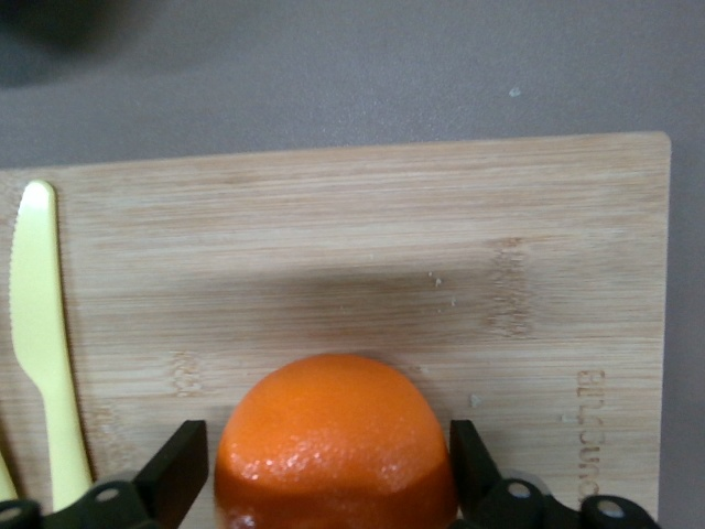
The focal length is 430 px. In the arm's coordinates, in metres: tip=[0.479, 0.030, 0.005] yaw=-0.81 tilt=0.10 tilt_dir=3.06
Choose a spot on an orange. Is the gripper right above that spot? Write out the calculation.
Orange: pixel (334, 443)
Spot straight below the gripper: (329, 430)
Offset right in the image ≈ 0.008 m
Offset up in the image ≈ 0.020 m (measured parallel to the ground, though from here the point appears below the landing spot)
Image right, in the arm's axes = (cos(yaw), sin(yaw)) = (cos(-0.81), sin(-0.81)) = (0.689, -0.724)
Image up, in the arm's axes = (-sin(yaw), cos(yaw)) = (0.724, 0.689)
Move = offset right * image right + offset up * image up = 0.008 * (0.689, -0.724) + 0.020 * (0.724, 0.689) = (0.020, 0.008) m
Goal = tip + move = (0.479, 0.030) + (0.020, 0.008) = (0.499, 0.038) m
Distance to move = sqrt(0.020^2 + 0.008^2) = 0.022 m
Lined up (within 0.02 m)? 0.022 >= 0.02, so no
